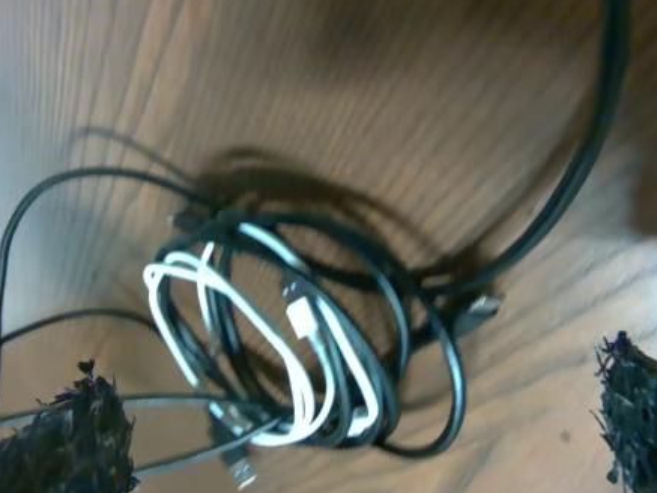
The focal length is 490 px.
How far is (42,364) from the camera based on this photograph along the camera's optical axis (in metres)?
0.529

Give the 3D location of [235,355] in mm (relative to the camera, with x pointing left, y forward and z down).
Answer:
(47, 250, 55)

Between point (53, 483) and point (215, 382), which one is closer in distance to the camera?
point (53, 483)

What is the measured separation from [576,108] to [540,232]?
3.4cm

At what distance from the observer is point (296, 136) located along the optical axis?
0.174 metres

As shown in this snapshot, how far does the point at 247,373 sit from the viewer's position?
9.98 inches

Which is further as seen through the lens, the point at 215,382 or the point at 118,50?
the point at 215,382

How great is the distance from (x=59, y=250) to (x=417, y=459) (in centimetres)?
29.8

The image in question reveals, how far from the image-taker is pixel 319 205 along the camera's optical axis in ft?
0.594

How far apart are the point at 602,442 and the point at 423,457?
0.403 ft

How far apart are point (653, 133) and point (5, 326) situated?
0.646 metres

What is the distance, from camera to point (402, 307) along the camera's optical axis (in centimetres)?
17.0

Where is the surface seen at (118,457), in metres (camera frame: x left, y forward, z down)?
(0.041, 0.097, 0.041)

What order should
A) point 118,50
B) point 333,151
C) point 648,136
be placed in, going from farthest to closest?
1. point 118,50
2. point 333,151
3. point 648,136

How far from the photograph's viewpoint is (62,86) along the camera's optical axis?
266mm

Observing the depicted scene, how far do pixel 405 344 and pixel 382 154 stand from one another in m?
0.069

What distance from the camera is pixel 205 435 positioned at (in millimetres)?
336

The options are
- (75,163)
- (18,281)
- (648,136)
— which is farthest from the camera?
(18,281)

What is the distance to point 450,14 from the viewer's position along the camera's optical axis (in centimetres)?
12.4

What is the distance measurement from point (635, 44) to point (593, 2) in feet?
0.043

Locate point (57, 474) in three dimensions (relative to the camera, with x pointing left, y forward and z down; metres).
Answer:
(0.043, 0.079, 0.036)

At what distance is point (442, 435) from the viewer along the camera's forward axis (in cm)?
18.0

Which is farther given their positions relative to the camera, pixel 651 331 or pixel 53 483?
pixel 651 331
